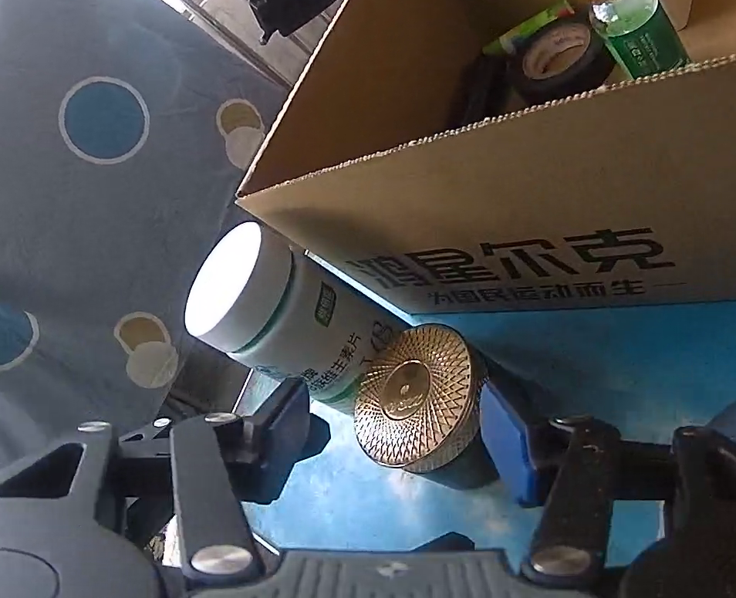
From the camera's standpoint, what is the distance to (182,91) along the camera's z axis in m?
1.338

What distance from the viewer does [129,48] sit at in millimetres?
1243

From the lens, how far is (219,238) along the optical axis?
140.8 cm

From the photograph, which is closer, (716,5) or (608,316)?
(608,316)

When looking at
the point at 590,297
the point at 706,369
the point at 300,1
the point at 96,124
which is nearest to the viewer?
the point at 706,369

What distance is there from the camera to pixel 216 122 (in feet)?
4.598

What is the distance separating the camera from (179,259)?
52.74 inches

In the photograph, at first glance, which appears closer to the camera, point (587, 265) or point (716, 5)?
point (587, 265)

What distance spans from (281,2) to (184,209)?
22.02 inches

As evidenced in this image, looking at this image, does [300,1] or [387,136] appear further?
[300,1]

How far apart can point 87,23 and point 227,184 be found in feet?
1.811

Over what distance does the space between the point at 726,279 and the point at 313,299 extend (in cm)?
15.2

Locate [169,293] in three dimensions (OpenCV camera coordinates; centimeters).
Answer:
(-47.0, -0.9, 132.1)

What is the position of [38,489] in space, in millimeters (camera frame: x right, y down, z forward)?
(-49, 29, 74)

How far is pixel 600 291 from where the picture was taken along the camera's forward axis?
208 mm

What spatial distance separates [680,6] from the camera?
0.819 ft

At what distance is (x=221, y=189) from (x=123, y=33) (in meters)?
0.475

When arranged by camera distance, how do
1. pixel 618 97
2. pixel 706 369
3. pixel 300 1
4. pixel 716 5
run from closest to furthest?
pixel 618 97 → pixel 706 369 → pixel 716 5 → pixel 300 1

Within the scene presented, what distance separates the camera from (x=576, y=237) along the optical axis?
17.7 centimetres

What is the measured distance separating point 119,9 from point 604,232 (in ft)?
4.715

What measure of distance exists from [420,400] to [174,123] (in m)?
1.307

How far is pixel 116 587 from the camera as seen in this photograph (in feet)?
0.170

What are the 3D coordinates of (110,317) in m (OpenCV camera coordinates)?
(-0.580, 0.048, 1.221)
